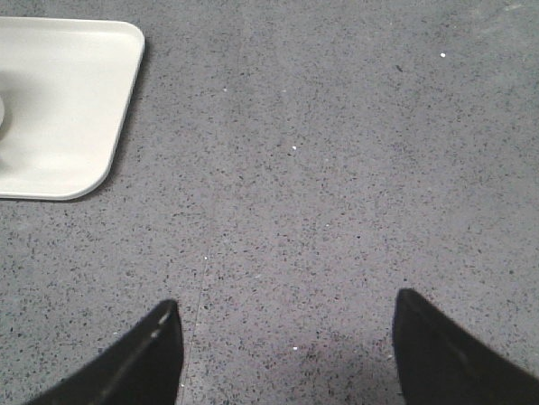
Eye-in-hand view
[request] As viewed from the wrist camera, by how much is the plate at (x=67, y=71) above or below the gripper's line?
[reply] Moving 4.0 cm up aligns it.
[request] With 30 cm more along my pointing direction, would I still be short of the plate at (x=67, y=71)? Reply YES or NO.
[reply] YES
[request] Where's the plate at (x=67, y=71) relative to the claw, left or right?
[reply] Looks like left.
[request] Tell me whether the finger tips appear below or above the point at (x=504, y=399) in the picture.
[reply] In the picture, the finger tips are above the point at (x=504, y=399).
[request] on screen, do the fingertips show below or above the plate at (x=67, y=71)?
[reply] The fingertips appear below the plate at (x=67, y=71) in the image.
